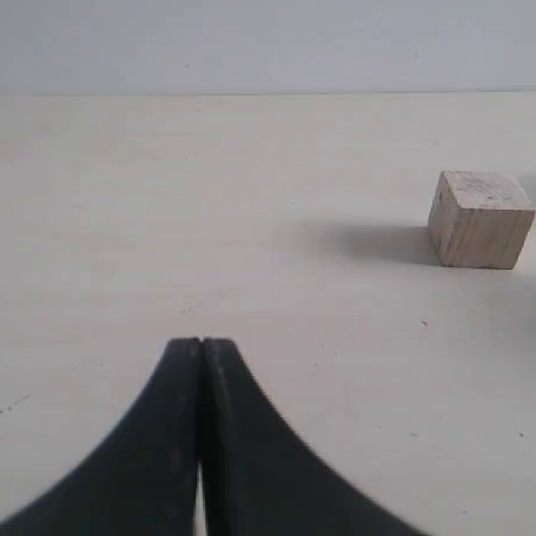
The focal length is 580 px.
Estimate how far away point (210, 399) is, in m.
0.093
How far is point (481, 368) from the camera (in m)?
0.339
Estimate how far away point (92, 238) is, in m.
0.446
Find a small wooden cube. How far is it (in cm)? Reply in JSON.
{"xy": [480, 218], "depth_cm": 38.6}
